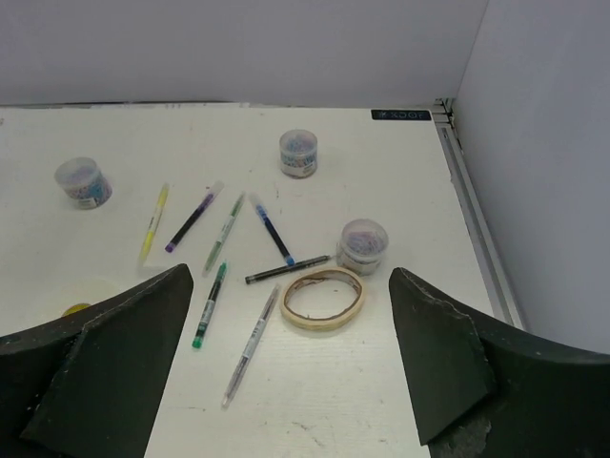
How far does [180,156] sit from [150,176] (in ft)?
0.21

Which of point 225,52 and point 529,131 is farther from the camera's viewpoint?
point 225,52

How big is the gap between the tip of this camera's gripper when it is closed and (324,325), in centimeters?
29.7

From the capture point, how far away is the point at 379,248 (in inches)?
17.90

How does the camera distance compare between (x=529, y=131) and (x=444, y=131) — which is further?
(x=444, y=131)

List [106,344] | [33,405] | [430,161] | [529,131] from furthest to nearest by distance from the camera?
[430,161] → [529,131] → [106,344] → [33,405]

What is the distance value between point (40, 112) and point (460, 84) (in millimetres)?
826

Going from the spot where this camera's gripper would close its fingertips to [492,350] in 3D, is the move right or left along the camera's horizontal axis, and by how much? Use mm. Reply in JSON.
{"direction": "right", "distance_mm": 42}

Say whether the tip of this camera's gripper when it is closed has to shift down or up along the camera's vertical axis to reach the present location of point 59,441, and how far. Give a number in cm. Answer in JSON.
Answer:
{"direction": "down", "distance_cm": 2.5}

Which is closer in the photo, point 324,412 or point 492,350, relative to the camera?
point 492,350

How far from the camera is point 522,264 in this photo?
0.49 meters

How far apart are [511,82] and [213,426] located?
58.8 centimetres

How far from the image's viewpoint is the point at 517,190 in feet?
1.67

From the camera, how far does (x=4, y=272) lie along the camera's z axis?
1.641 ft

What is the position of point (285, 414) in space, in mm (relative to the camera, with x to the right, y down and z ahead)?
(-21, 187, 385)

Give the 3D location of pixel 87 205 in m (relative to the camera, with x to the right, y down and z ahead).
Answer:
(-0.331, -0.044, 0.563)

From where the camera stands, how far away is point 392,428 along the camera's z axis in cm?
37.5

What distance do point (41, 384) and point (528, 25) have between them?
2.059ft

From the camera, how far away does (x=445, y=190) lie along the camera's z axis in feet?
1.90

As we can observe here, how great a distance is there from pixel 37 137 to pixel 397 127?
661mm

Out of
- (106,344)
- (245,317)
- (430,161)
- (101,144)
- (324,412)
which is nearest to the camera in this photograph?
(106,344)

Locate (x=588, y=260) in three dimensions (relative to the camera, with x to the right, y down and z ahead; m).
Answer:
(0.289, 0.027, 0.376)

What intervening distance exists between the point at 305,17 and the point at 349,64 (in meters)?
0.12

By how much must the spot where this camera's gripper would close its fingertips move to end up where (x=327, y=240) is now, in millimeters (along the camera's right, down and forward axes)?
(37, -8, 373)

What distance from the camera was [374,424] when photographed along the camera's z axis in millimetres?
379

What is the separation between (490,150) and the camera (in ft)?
1.93

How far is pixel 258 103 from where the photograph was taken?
2.520ft
